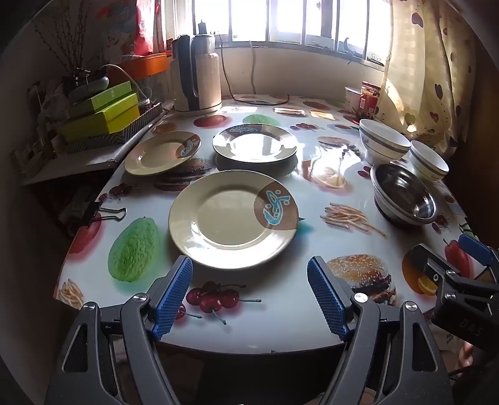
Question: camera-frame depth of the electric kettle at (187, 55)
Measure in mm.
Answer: Looks like 309 mm.

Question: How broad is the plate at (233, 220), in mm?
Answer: About 145 mm across.

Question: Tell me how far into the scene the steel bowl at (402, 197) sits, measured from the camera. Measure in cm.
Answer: I'd say 23.8 cm.

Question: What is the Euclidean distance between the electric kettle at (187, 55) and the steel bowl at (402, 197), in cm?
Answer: roughly 51.0 cm

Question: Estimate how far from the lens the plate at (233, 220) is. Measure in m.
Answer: 0.220 m or so.

